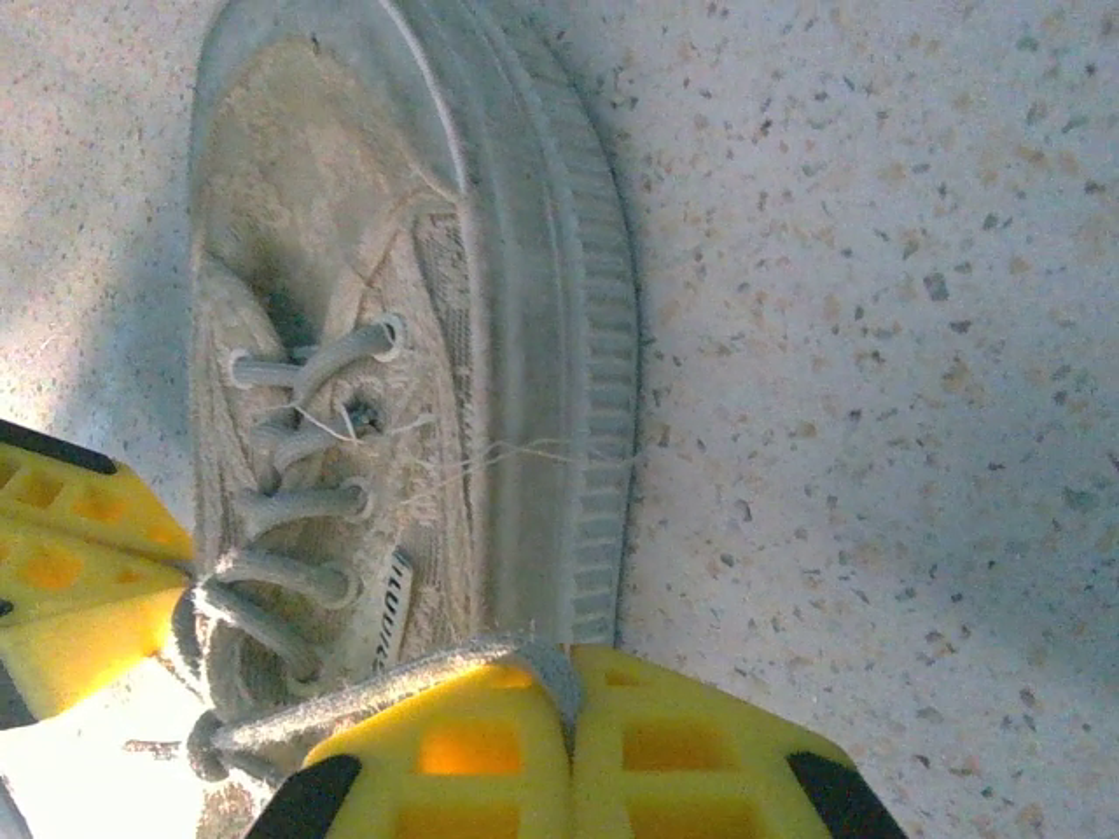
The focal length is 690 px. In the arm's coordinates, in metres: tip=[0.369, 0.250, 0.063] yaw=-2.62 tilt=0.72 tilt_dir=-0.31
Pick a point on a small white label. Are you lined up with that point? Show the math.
Small white label: pixel (394, 586)
Going straight down, the gripper lands at: (704, 607)
Gap right in the picture ≈ -0.038 m
Gap up in the picture ≈ 0.009 m
Picture right, in the arm's axes = (cos(yaw), sin(yaw)) = (cos(-2.62), sin(-2.62)) = (-0.867, -0.498)
Picture up, in the arm's axes = (-sin(yaw), cos(yaw)) = (0.498, -0.867)
Move = gap right × picture right + gap up × picture up = -0.038 × (-0.867, -0.498) + 0.009 × (0.498, -0.867) = (0.037, 0.011) m
New position = tip + move = (0.369, 0.250) + (0.037, 0.011) = (0.406, 0.261) m
Distance to move = √(0.037² + 0.011²) = 0.039 m
Lined up (within 0.02 m)? 0.039 ≥ 0.02, so no
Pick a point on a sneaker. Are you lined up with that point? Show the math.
Sneaker: pixel (413, 341)
Going straight down, the gripper lands at: (704, 607)
Gap right in the picture ≈ -0.035 m
Gap up in the picture ≈ 0.051 m
Picture right, in the arm's axes = (cos(yaw), sin(yaw)) = (cos(-2.62), sin(-2.62)) = (-0.867, -0.498)
Picture up, in the arm's axes = (-sin(yaw), cos(yaw)) = (0.498, -0.867)
Move = gap right × picture right + gap up × picture up = -0.035 × (-0.867, -0.498) + 0.051 × (0.498, -0.867) = (0.056, -0.027) m
New position = tip + move = (0.369, 0.250) + (0.056, -0.027) = (0.425, 0.223) m
Distance to move = √(0.056² + (-0.027)²) = 0.062 m
Lined up (within 0.02 m)? 0.062 ≥ 0.02, so no
